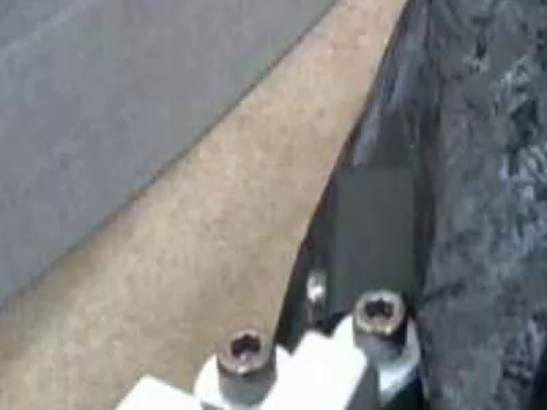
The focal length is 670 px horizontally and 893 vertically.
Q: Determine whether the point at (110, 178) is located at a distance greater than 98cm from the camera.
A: no
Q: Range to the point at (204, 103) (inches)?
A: The point at (204, 103) has a depth from the camera of 25.0in.
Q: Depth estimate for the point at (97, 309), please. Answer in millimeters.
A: Measured from the camera, the point at (97, 309) is 569mm away.
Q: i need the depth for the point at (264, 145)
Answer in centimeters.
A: From the viewpoint of this photo, the point at (264, 145) is 64.9cm away.
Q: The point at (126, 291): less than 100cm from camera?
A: yes
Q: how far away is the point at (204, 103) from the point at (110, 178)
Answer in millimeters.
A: The vector from the point at (110, 178) to the point at (204, 103) has a length of 103mm.
